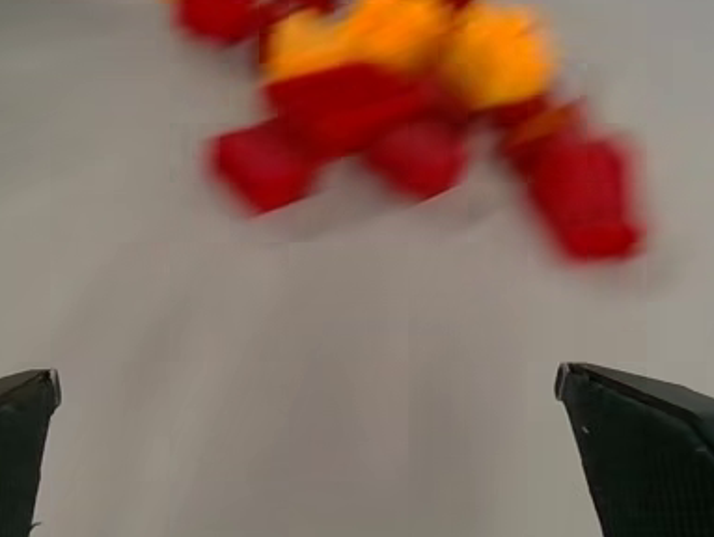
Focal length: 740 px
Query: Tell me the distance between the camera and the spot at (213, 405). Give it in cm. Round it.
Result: 19
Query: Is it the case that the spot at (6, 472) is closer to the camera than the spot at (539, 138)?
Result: yep
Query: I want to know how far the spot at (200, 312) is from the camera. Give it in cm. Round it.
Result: 21
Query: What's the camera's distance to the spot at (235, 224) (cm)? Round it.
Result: 25
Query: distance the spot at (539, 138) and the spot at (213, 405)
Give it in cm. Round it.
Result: 17
